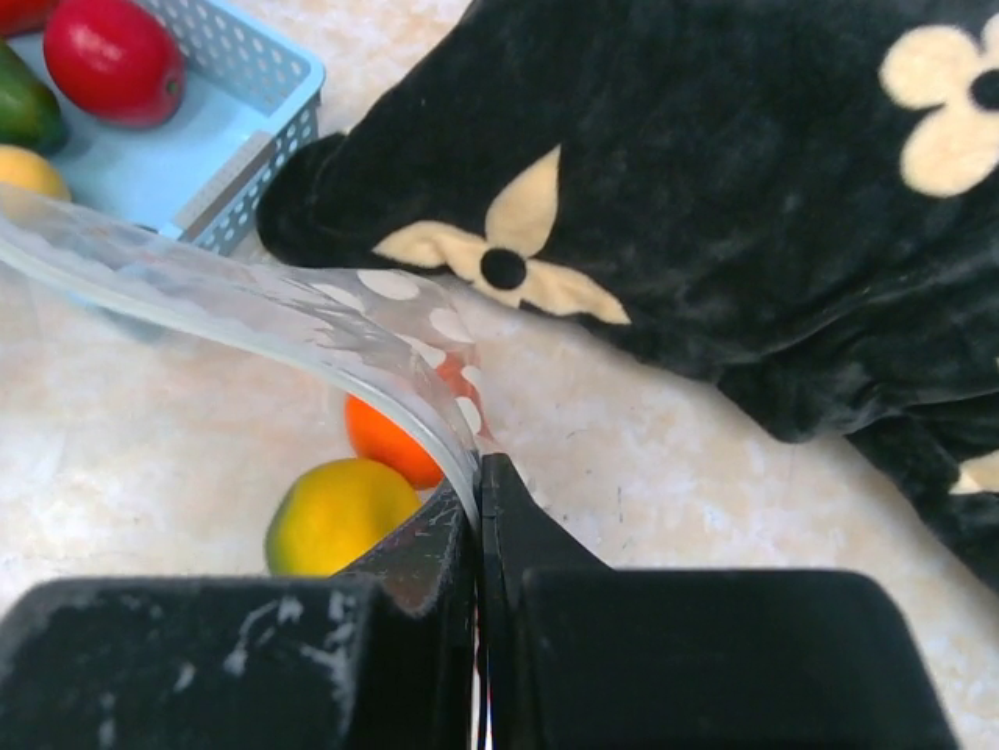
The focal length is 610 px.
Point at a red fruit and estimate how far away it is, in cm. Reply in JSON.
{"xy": [116, 63], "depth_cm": 38.2}
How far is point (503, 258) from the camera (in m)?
0.379
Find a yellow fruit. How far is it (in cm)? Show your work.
Location: (345, 503)
Edge pixels: (268, 568), (389, 469)
Size in pixels = sqrt((389 - 268)^2 + (568 - 469)^2) = 156 px
True size ≈ 6.7 cm
Distance from the camera = focal length * true size / size in pixels = 610 * 6.7 / 156 = 26.2 cm
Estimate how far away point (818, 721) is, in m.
0.034
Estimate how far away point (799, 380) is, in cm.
36.2
